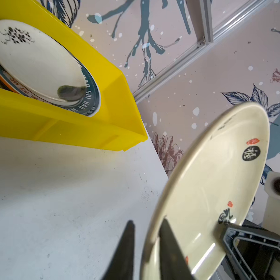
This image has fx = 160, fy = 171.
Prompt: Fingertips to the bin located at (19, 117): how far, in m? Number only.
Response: 0.214

